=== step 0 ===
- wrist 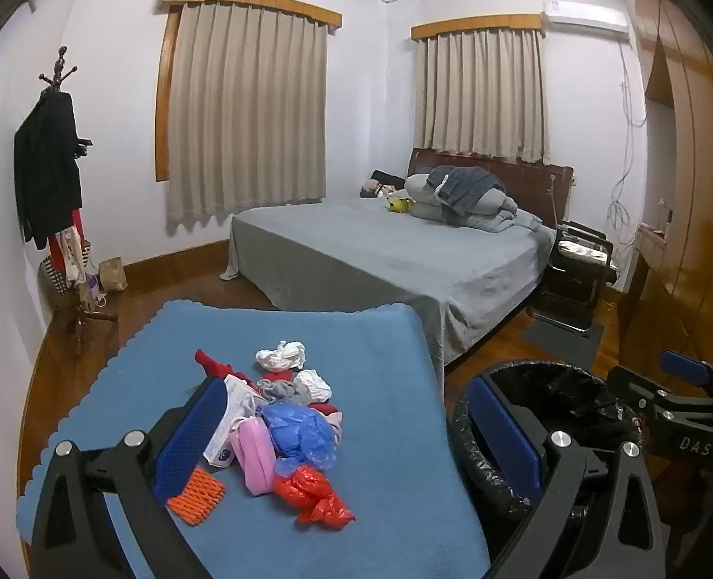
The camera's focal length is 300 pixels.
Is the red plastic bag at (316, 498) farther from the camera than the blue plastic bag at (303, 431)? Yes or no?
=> no
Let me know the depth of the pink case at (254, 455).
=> 25.8 cm
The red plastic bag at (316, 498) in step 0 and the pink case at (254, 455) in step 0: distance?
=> 7.8 cm
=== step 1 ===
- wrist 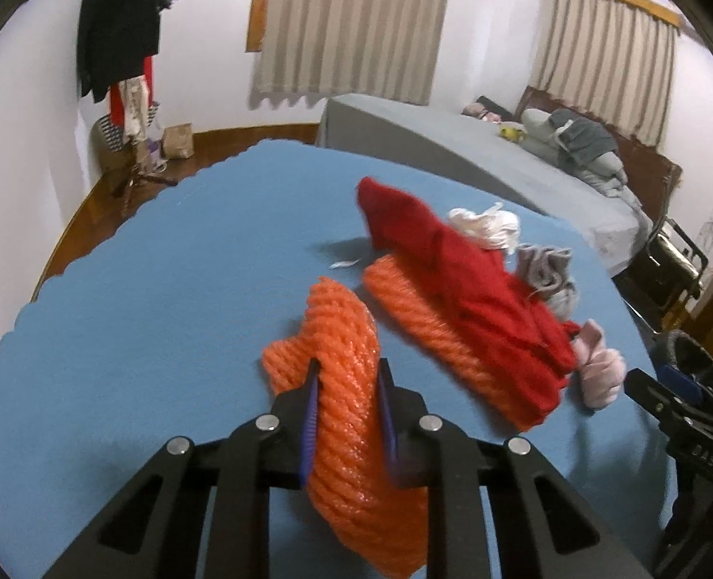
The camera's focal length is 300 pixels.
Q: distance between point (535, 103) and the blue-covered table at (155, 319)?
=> 334.4 cm
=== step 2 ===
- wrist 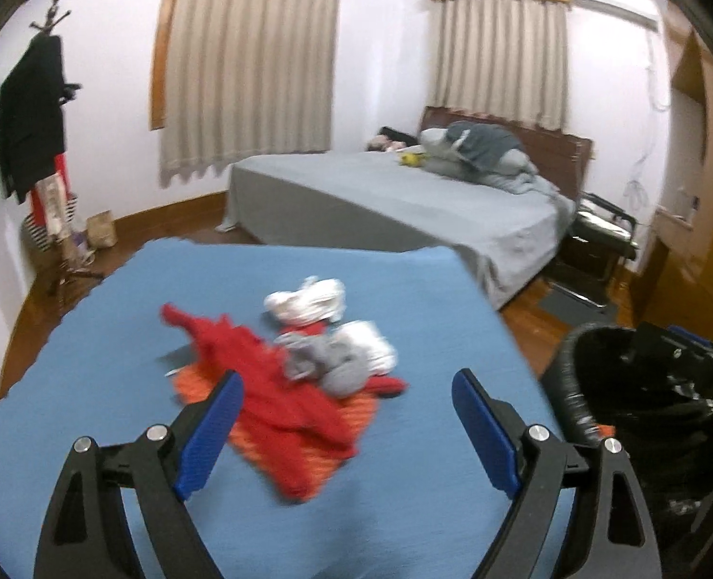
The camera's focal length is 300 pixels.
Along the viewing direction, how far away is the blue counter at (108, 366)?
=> 21.4 cm
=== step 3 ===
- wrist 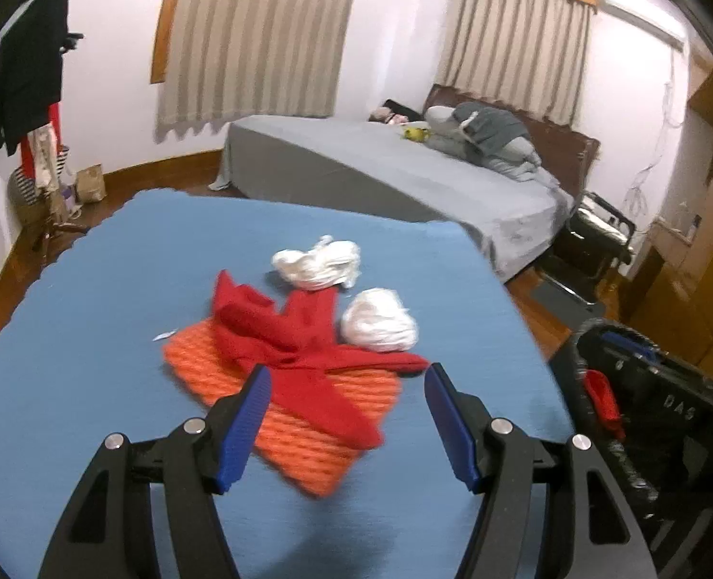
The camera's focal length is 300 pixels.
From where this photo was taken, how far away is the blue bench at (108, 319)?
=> 19.2 cm
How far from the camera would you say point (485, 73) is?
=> 204.4 cm
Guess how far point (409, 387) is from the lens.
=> 20.7 cm
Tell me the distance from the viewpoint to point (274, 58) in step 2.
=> 182.3 cm
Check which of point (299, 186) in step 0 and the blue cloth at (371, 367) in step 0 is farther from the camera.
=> point (299, 186) in step 0
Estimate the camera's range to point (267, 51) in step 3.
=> 167.0 cm
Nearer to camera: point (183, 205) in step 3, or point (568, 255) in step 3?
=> point (183, 205) in step 3
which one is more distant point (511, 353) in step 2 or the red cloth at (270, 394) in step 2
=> point (511, 353) in step 2
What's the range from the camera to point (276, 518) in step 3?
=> 11.7 cm
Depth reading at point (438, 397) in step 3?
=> 9.5 cm
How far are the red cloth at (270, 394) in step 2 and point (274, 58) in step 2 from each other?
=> 267.1 cm
